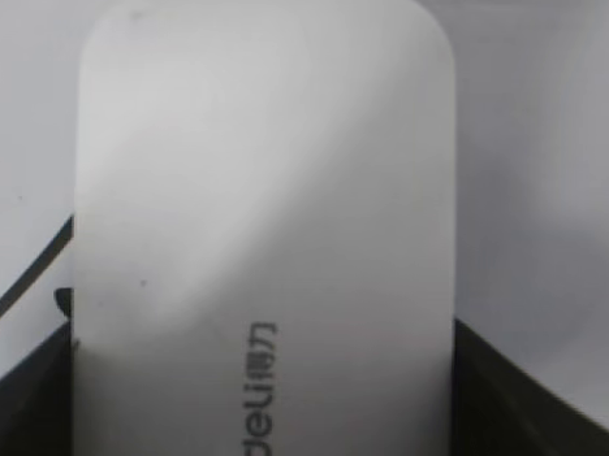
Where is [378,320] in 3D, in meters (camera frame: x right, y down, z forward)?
(0.011, 0.014, 0.101)

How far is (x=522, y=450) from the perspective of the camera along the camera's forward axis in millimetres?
81

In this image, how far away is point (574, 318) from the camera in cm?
14.1

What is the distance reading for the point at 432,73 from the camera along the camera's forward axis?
10.2 centimetres

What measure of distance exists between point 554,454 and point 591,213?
0.075 m

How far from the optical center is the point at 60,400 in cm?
9.4

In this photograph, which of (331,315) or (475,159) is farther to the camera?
(475,159)

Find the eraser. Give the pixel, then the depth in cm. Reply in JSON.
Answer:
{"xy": [262, 261], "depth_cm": 9.9}

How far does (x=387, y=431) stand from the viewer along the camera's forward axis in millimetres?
102

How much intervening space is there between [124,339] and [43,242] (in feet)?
0.152

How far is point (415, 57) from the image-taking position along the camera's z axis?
0.102m

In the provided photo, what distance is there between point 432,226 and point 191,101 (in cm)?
4.3

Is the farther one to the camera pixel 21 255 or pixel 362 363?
pixel 21 255

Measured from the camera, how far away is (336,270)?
0.328 ft

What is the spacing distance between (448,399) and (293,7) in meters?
0.067

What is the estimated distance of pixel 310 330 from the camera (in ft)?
0.329

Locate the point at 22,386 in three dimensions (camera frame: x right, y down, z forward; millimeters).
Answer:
(-40, 22, 89)
